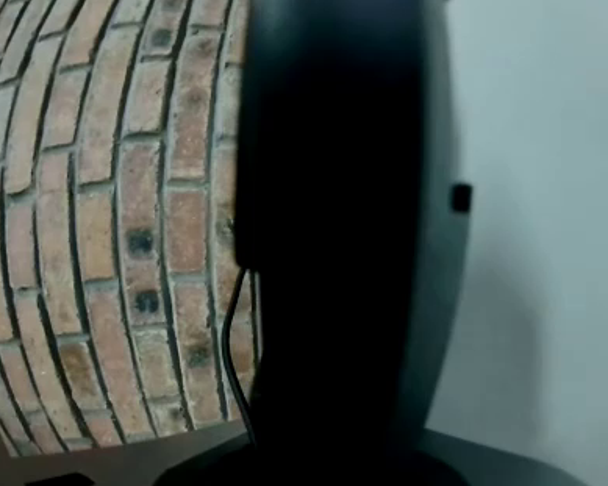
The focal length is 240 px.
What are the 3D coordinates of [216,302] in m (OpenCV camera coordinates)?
(-0.143, 0.092, 0.366)

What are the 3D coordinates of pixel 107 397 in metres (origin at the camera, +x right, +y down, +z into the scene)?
(-0.345, 0.244, 0.286)

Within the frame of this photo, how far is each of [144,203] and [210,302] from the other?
182 millimetres

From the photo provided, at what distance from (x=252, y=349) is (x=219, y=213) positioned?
0.776 ft

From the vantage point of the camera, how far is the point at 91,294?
291mm

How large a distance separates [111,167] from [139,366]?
0.313 meters

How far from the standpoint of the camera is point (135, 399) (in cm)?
30.5

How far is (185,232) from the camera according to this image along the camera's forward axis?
13.73 inches

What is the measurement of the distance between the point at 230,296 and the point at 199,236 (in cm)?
10.6

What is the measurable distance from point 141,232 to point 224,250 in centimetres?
12.9

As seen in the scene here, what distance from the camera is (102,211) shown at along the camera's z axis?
30.2cm

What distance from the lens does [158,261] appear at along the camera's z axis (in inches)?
13.13

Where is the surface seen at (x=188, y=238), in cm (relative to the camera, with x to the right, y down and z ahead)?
(-17.6, -1.2, 35.1)

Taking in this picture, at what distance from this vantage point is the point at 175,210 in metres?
0.344

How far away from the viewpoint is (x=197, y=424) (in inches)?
13.51

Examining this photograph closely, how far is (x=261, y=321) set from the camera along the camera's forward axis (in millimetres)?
393

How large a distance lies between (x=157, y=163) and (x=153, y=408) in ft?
1.337

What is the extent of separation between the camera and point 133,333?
1.029 ft
